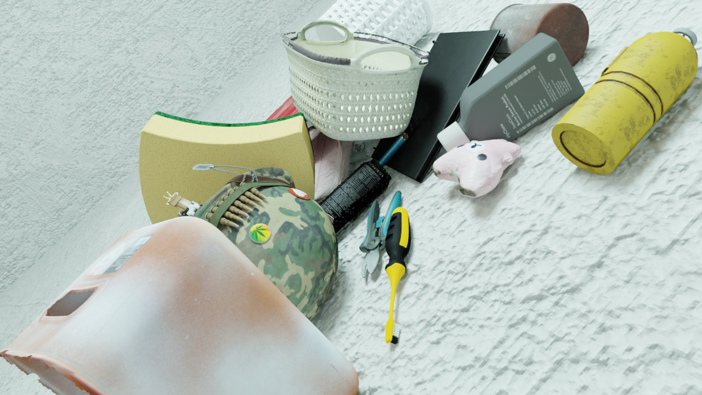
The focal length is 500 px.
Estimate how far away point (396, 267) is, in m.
0.56
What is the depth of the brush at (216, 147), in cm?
76.6
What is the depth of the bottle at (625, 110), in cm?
49.9
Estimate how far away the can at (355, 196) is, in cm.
74.1
